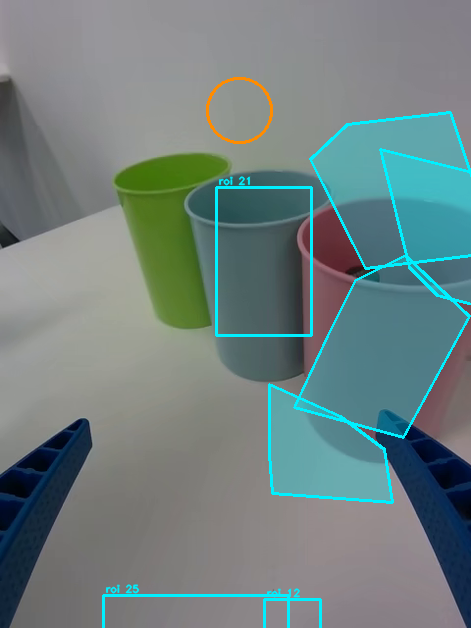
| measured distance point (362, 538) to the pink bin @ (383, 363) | 16 cm. |
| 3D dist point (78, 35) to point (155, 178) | 59 cm. |
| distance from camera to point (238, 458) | 42 cm. |
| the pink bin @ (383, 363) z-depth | 31 cm. |
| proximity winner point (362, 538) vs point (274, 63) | Point (362, 538). |
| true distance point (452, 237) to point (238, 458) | 31 cm. |
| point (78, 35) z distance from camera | 89 cm. |
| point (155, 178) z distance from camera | 59 cm. |
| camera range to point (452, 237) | 36 cm. |
